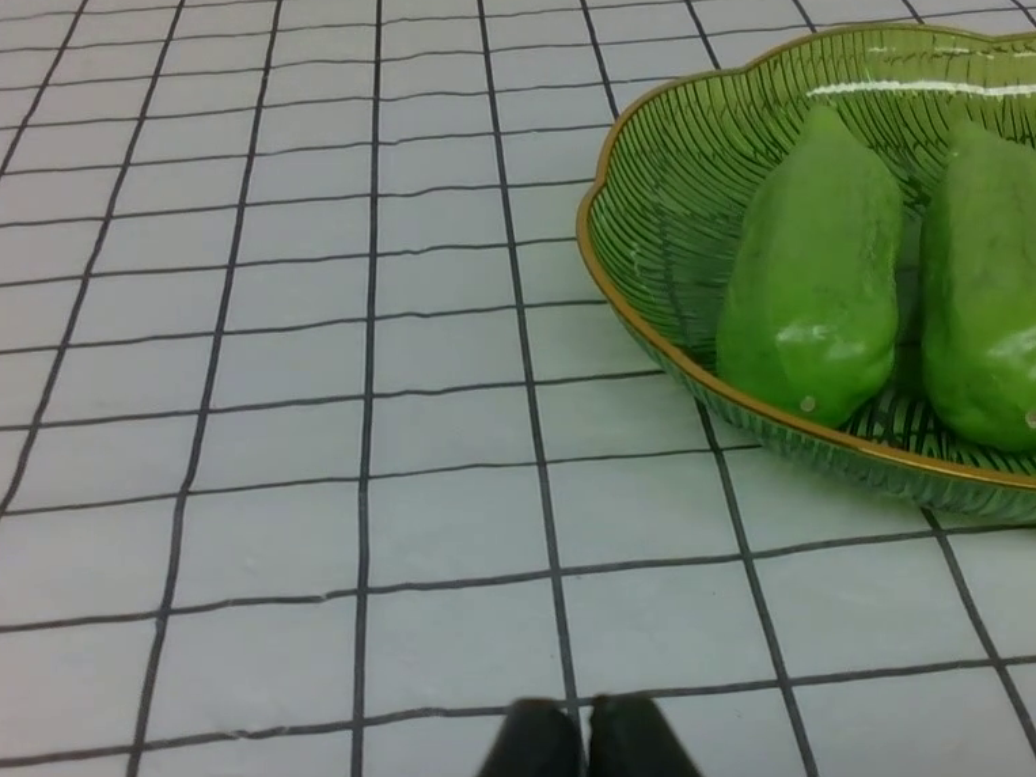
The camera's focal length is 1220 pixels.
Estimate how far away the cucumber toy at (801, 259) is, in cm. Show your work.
True size: about 4.4 cm
Endpoints: (740, 244), (895, 283)
Apparent size = sqrt((895 - 740)^2 + (283 - 244)^2) = 160 px
Depth = focal length * true size / apparent size = 1220 * 4.4 / 160 = 33.5 cm
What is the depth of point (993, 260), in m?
0.313
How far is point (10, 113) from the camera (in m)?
0.504
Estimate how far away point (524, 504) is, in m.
0.321
